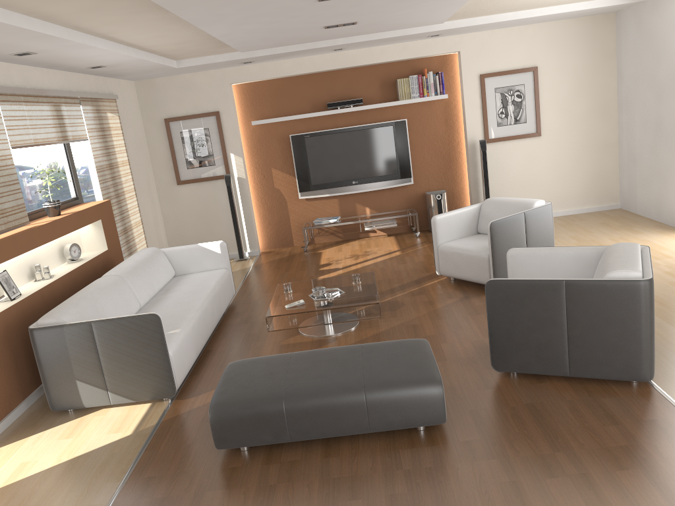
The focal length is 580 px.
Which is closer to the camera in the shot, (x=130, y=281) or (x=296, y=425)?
(x=296, y=425)

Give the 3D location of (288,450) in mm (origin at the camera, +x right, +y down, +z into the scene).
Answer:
(-271, 1092, 3221)

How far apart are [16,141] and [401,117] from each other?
15.8ft

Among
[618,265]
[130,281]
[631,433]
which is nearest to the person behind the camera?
[631,433]

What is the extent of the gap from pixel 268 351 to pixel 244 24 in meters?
2.55

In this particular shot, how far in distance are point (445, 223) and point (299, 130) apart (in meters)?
3.05

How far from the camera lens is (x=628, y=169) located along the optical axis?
7.54 meters

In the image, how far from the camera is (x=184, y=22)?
453cm

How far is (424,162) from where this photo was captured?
8057 mm

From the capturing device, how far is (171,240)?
8109 millimetres

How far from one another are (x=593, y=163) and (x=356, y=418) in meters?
6.09

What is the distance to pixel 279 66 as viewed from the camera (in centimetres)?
755

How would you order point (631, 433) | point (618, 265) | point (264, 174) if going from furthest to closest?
1. point (264, 174)
2. point (618, 265)
3. point (631, 433)

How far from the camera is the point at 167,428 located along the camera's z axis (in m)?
3.65

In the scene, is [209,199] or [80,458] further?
[209,199]

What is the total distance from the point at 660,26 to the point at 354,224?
432cm

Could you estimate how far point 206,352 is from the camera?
483 cm

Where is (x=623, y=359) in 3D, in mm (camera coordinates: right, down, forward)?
(1629, 607, 3332)

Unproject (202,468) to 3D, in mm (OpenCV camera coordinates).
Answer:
(-730, 1169, 3164)

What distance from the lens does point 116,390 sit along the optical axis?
3943 mm

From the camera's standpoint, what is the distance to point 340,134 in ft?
25.9

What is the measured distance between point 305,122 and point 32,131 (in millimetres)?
3757

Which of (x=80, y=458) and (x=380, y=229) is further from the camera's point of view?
(x=380, y=229)
